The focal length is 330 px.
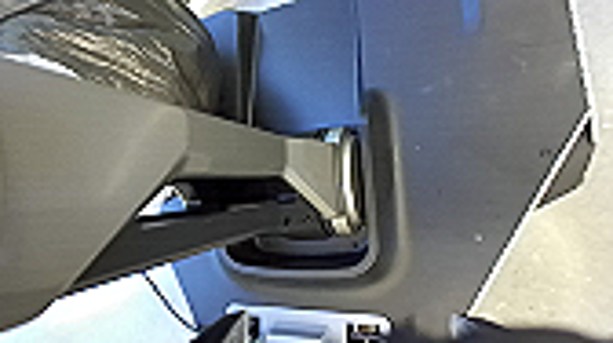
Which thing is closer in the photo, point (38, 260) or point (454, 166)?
point (38, 260)

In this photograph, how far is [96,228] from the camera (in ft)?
0.45

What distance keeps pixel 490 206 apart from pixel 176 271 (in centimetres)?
44.4

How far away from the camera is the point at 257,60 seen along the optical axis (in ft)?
1.70

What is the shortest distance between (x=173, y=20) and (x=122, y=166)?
227 millimetres

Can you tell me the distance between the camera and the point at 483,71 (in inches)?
14.44

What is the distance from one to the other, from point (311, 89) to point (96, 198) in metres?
0.37

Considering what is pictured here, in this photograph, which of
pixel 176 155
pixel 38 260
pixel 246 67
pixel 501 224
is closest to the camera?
pixel 38 260

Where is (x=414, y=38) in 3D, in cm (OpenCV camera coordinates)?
(13.1, -16.1, 39.8)

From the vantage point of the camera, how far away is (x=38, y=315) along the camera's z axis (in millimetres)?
127

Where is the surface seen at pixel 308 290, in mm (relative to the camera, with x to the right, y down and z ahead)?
(3, 148, 409)

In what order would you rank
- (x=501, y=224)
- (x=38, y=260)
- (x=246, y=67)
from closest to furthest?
1. (x=38, y=260)
2. (x=501, y=224)
3. (x=246, y=67)

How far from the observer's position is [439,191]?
0.37 m

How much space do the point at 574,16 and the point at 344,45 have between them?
0.834 ft

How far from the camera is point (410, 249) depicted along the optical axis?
36.8 centimetres

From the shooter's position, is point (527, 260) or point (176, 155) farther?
point (527, 260)

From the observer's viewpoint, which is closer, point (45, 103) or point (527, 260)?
point (45, 103)

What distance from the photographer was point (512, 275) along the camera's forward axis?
0.60m

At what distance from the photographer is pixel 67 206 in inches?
4.96

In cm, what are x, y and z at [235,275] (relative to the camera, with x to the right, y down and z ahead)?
(-9.9, 14.7, 46.4)

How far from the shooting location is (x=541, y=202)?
34.8 cm
